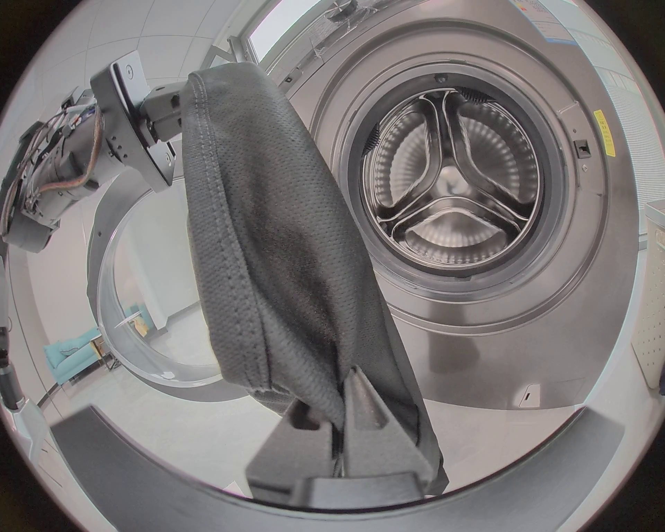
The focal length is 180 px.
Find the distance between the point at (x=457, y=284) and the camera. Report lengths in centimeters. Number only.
22.7
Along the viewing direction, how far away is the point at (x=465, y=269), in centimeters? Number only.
25.9
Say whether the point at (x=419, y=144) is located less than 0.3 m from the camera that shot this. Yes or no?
No
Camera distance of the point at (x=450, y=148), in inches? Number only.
14.0
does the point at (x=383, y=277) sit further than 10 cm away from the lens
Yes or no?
Yes
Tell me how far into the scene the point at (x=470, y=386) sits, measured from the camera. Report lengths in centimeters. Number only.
25.0
